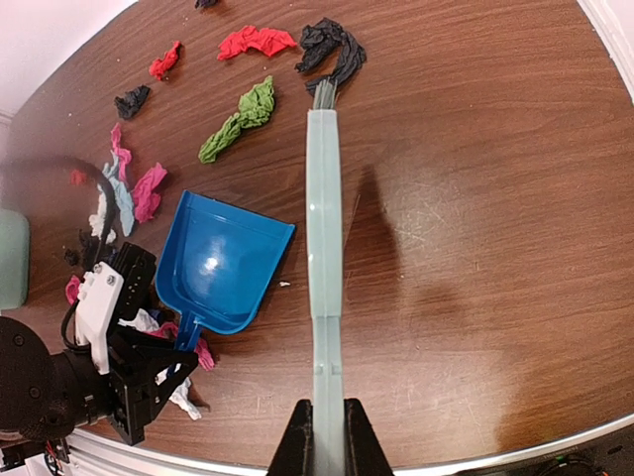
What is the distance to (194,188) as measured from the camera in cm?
33.3

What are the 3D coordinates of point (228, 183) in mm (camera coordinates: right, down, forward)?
(-92, -51, 320)

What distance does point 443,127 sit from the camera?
0.262 metres

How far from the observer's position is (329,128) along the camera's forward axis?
0.107 metres

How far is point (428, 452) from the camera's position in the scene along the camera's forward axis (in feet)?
0.776

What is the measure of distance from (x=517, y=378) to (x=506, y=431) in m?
0.049

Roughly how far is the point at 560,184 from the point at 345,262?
0.194 meters

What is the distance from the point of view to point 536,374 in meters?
0.218

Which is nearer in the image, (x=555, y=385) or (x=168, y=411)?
(x=555, y=385)

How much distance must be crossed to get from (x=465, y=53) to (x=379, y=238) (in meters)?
0.191

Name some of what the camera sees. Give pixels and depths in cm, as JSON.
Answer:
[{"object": "brush", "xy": [325, 198], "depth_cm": 9.7}, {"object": "paper scraps", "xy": [238, 121], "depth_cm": 30.5}, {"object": "table", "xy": [475, 198], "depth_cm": 24.9}]

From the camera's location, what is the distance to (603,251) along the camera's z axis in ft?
0.687

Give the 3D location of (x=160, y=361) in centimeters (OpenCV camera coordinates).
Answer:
(-12.7, 9.9, 23.3)

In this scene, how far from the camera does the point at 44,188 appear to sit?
454mm

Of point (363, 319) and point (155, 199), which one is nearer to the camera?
point (363, 319)

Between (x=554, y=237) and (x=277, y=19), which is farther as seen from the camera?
(x=277, y=19)

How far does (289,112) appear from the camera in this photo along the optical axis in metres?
0.308

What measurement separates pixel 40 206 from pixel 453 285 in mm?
645
